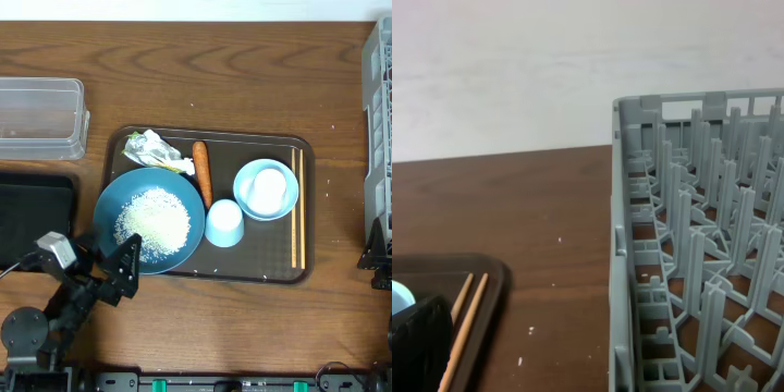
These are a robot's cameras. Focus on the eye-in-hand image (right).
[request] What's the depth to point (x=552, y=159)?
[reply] Roughly 0.593 m.
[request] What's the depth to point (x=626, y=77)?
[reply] Roughly 0.563 m.
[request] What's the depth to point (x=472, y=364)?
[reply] Roughly 0.278 m.
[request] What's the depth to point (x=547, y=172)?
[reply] Roughly 0.555 m.
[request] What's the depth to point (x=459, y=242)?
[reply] Roughly 0.418 m.
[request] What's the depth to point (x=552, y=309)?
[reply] Roughly 0.318 m.
